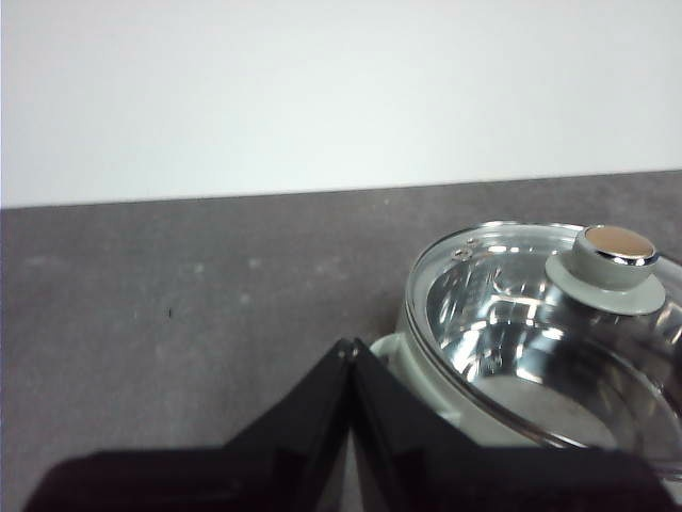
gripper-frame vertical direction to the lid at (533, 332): Down.
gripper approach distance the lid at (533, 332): 25.0 cm.
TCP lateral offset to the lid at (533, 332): Right by 15.7 cm.
